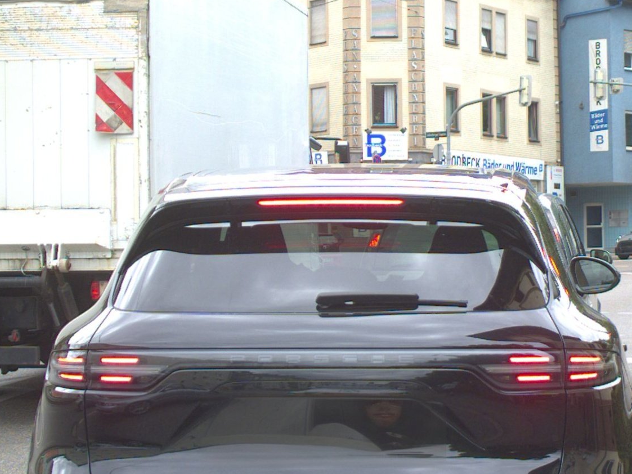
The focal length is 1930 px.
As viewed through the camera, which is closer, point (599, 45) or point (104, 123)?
point (104, 123)

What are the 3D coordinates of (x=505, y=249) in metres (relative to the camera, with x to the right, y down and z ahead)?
(0.54, 0.04, 5.51)

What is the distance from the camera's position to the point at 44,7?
12.8 metres

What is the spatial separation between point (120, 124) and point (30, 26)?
2.88 ft

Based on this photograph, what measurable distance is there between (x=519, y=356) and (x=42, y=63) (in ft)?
25.5

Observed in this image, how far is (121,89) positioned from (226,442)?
24.1 feet

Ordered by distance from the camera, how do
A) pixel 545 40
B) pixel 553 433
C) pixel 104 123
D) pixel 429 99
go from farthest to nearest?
pixel 545 40 → pixel 429 99 → pixel 104 123 → pixel 553 433

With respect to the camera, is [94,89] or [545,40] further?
[545,40]

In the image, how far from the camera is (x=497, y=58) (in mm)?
72791

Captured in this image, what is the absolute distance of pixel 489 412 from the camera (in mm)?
5535

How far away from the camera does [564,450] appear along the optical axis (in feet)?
18.4

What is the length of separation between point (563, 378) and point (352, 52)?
64.4 meters

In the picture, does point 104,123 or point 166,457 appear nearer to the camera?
point 166,457

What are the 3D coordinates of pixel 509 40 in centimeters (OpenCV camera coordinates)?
(738, -746, 7365)

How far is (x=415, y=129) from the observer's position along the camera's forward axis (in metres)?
69.0

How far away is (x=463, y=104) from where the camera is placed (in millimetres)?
71199

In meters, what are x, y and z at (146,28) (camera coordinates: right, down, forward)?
(-1.11, -1.36, 12.71)

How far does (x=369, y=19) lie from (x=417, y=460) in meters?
63.9

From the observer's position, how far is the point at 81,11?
12819 millimetres

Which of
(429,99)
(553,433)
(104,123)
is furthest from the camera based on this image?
(429,99)

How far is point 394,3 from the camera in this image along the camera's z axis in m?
69.1

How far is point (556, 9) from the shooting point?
3037 inches

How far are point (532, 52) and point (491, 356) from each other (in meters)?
70.5
